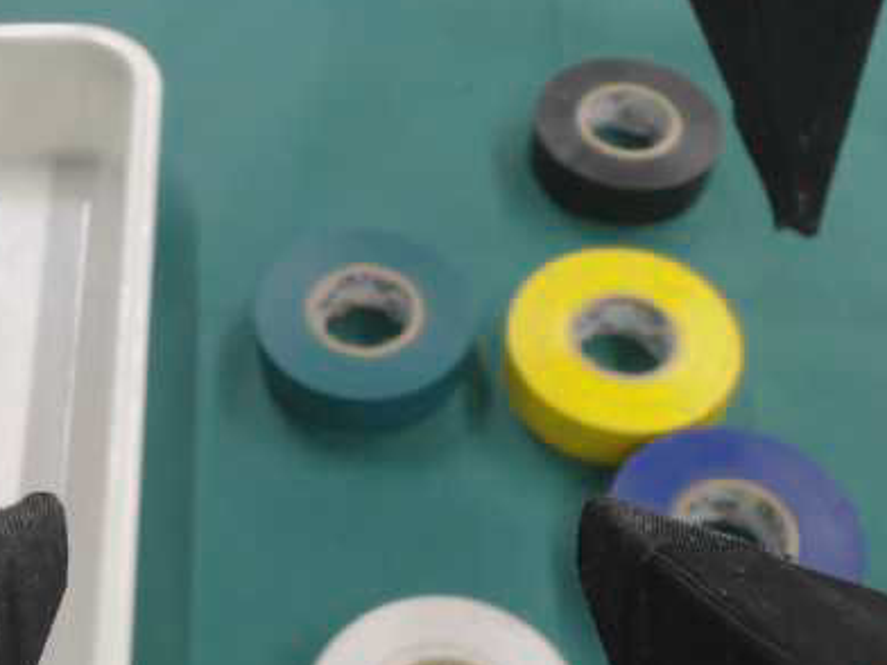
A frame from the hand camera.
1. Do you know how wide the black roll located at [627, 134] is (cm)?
6.6 cm
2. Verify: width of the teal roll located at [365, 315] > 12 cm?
no
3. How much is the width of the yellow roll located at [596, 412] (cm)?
7.8 cm
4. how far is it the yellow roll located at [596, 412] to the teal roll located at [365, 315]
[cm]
8.7 cm
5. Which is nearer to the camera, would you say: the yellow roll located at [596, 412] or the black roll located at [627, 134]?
the yellow roll
